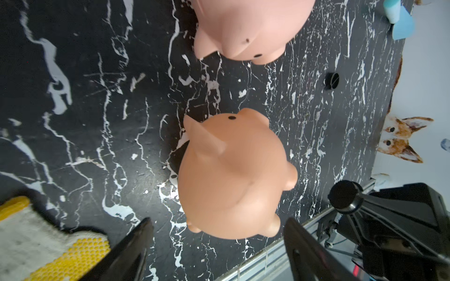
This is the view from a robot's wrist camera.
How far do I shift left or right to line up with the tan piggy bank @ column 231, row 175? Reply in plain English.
The TCP must translate sideways to align with the tan piggy bank @ column 231, row 175, by 0.008 meters to the right.
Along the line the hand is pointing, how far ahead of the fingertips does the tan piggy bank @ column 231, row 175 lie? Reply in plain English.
For the fingertips to be even with the tan piggy bank @ column 231, row 175, the arm must advance 0.031 meters.
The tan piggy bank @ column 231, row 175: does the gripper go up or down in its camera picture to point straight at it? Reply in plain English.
To face the tan piggy bank @ column 231, row 175 head-on, the arm should shift in its camera frame up.
